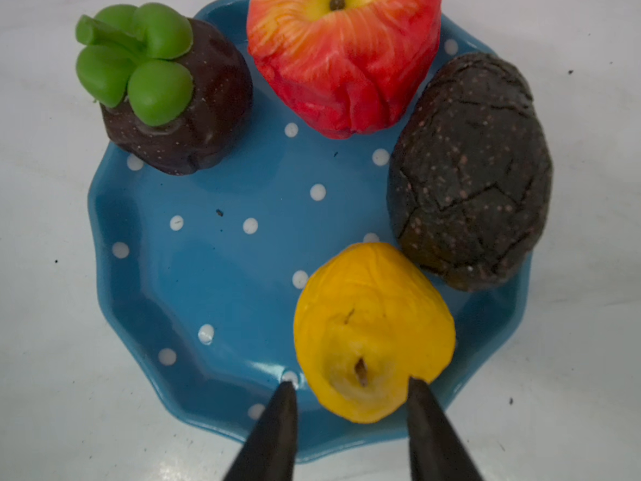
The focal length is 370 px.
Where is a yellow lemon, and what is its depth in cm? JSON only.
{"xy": [375, 333], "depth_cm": 10.5}
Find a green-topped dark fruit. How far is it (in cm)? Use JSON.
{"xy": [161, 68], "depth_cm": 12.6}
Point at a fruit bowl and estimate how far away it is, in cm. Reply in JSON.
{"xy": [212, 243], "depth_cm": 17.2}
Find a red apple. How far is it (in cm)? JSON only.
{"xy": [346, 0], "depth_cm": 11.4}
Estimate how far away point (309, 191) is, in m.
0.171
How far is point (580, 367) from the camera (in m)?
0.153
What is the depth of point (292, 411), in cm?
8.9
